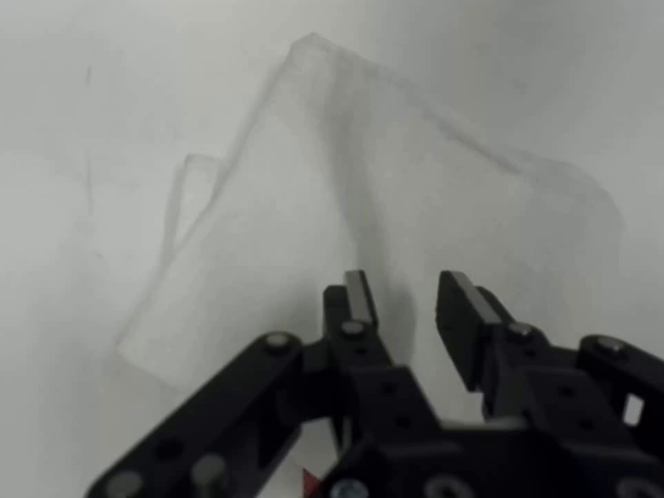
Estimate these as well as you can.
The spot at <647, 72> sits 207 mm from the camera.
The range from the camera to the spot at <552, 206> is 208 mm.
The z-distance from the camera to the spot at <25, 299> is 220 mm.
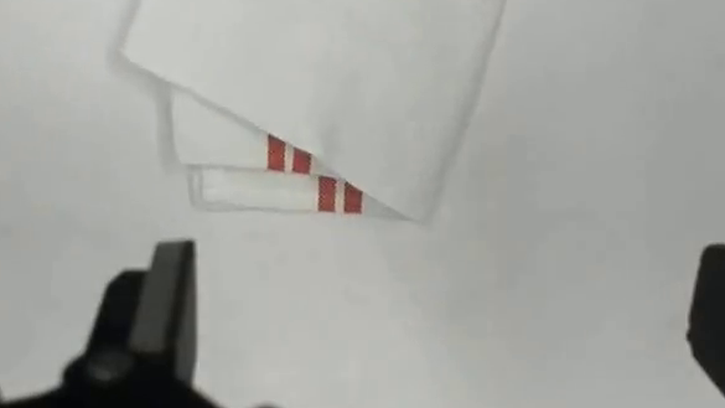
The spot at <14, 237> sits 536 mm from the camera.
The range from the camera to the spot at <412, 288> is 516 mm.
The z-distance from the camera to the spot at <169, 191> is 514 mm.
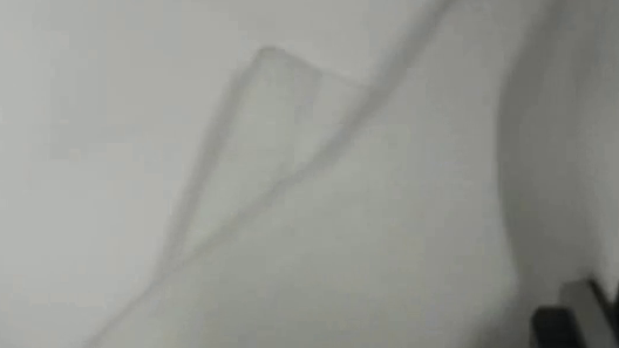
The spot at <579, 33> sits 197 mm from the camera.
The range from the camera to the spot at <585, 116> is 190 mm.
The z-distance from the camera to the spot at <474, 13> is 204 mm.
